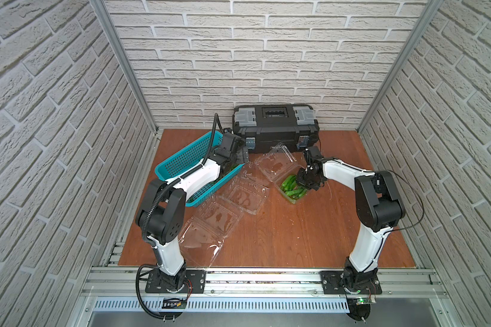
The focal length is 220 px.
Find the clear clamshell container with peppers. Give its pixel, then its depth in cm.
(205, 231), 83.4 cm
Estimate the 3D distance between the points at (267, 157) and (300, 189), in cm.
20.4
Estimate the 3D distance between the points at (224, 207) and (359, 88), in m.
0.869
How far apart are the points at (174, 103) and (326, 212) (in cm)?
91.9
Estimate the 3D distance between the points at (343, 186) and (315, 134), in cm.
42.3
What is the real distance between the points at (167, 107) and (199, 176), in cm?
73.0
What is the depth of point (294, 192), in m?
0.947
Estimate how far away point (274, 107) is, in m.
1.116
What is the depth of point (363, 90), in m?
1.083
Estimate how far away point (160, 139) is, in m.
1.192
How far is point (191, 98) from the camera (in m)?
1.119
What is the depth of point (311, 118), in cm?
103.6
